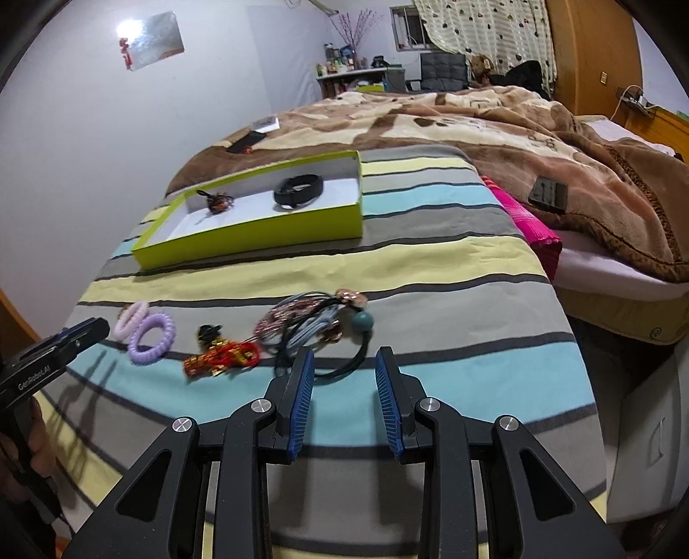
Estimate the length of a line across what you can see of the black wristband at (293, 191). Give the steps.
True span ≈ 5.9 cm
Opposite edges: (274, 199), (323, 181)
Span in the image = sqrt((323 - 274)^2 + (199 - 181)^2) = 52 px
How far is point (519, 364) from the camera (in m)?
0.120
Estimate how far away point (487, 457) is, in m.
0.061
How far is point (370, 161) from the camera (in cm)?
35.4
